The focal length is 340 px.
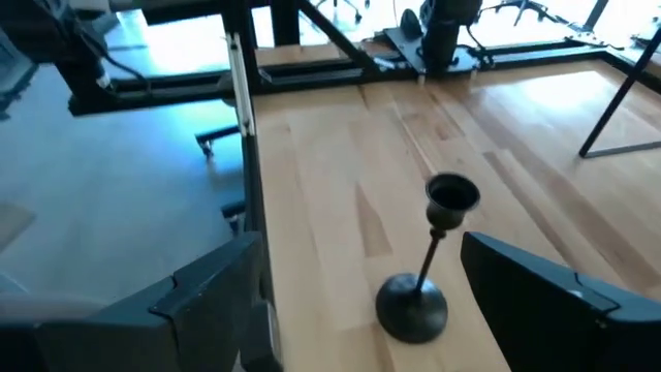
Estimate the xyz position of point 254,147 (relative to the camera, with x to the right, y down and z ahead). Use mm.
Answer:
(-121, -58, 490)

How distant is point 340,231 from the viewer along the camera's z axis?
388 millimetres

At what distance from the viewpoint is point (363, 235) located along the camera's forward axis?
0.39 metres

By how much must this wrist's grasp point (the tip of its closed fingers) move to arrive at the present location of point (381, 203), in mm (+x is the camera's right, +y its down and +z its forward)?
(45, 2, 309)

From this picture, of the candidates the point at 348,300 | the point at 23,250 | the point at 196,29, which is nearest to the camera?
the point at 348,300

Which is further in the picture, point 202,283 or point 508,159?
point 508,159

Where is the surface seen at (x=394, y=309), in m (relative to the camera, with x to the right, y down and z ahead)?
(0.053, 0.114, 0.309)

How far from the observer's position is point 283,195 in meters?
0.42

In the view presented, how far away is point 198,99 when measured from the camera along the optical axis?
1.861ft

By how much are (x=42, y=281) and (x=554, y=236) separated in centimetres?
164.7

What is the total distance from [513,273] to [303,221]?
327 mm

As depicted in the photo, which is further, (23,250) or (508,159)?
(23,250)

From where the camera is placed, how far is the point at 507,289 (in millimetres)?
83

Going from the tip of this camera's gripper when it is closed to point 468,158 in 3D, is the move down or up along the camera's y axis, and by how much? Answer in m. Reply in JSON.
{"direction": "up", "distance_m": 0.059}

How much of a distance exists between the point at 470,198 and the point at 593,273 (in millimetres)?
258

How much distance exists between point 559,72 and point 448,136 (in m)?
0.34

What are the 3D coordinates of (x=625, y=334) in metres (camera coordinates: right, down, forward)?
(0.047, 0.024, 0.054)

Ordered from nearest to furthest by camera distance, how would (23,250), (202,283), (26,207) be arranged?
1. (202,283)
2. (23,250)
3. (26,207)

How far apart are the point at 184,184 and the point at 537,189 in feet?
5.02

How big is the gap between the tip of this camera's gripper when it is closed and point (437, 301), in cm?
23.7

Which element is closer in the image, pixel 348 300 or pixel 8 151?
pixel 348 300

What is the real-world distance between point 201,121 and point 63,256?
95.0cm

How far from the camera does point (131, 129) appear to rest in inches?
74.91

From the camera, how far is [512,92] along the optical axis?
60.2 cm

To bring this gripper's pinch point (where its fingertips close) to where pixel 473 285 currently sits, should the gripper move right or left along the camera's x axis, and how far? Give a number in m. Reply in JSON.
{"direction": "right", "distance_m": 0.030}

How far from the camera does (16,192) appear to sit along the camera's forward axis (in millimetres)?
1572

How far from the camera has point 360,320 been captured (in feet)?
1.04
